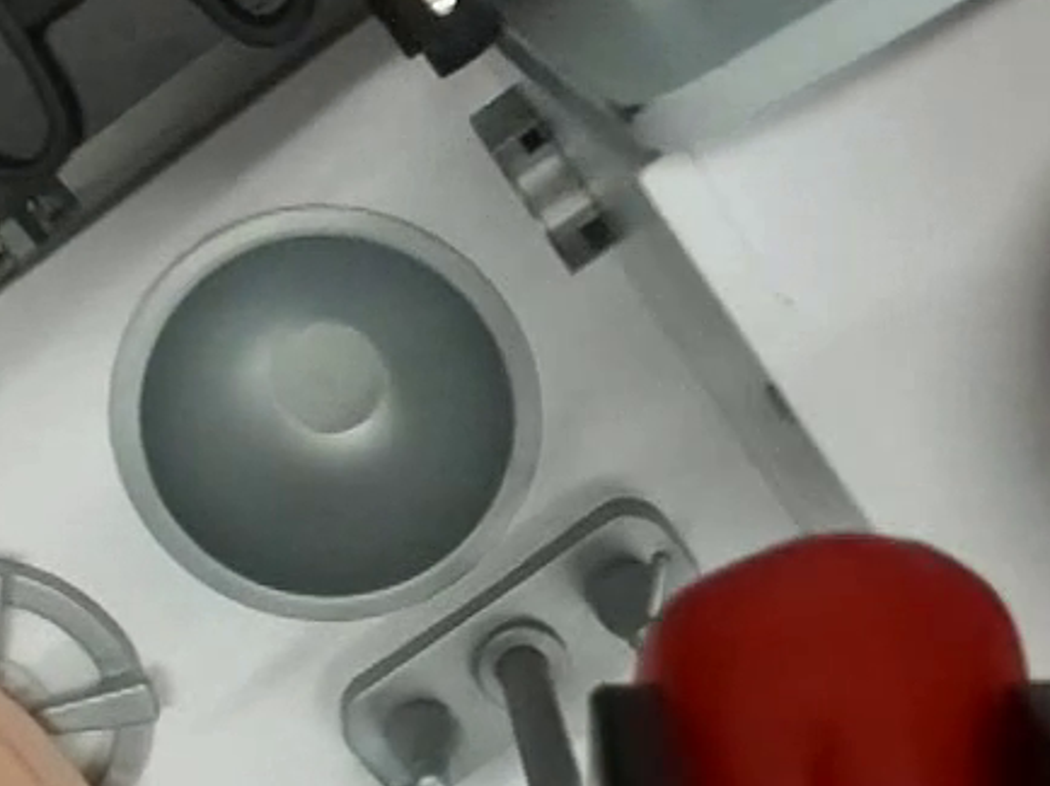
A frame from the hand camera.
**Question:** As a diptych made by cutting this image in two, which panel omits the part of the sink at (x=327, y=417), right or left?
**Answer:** right

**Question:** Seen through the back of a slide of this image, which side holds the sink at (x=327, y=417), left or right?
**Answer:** right

